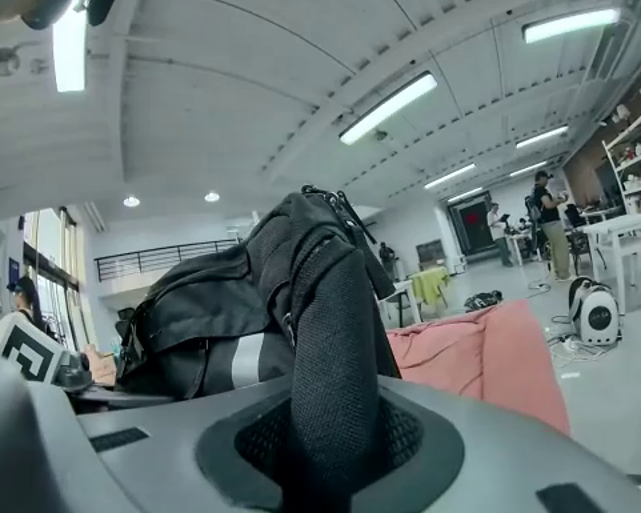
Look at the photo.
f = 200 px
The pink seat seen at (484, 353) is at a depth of 0.3 m.
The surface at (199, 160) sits 2.3 m from the camera.
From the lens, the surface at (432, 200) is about 4.9 m away.
